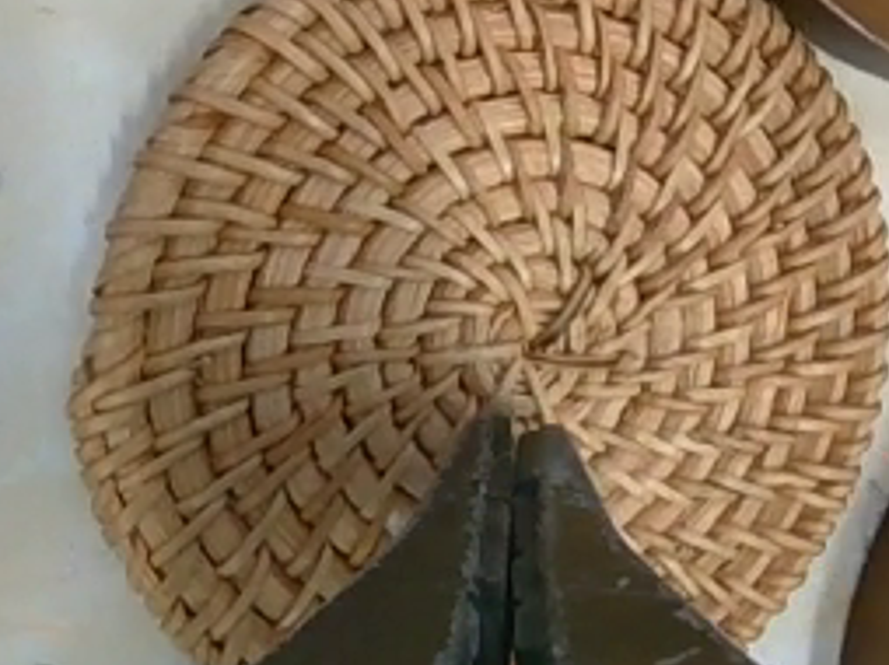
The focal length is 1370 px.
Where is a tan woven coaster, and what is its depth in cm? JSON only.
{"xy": [509, 152], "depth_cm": 14.9}
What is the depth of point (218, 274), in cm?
14.1
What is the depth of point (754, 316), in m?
0.161
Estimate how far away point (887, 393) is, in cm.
18.0
